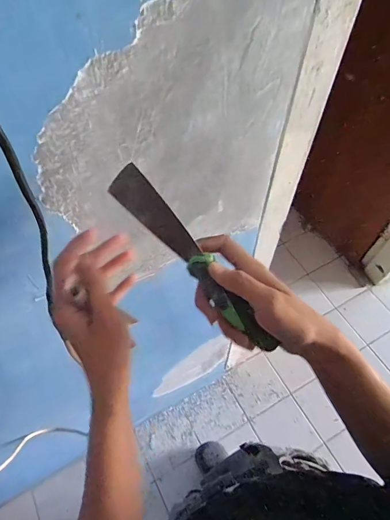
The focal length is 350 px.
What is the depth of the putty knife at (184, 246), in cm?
29.0
